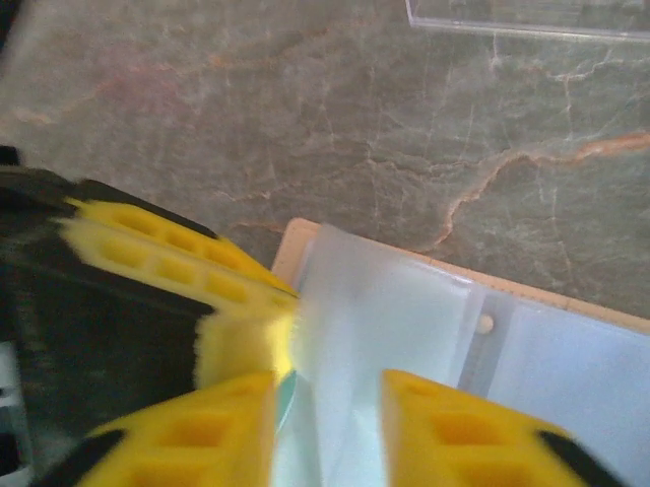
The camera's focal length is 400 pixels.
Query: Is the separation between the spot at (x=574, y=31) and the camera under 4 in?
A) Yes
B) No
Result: B)
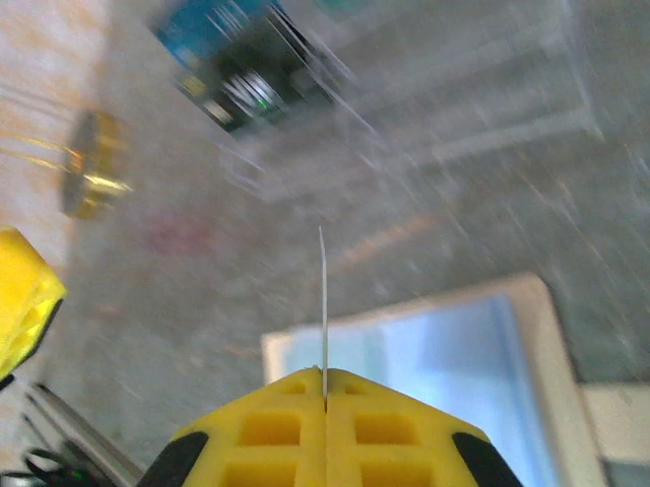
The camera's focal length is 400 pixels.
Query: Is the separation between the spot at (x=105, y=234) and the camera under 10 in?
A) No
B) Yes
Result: A)
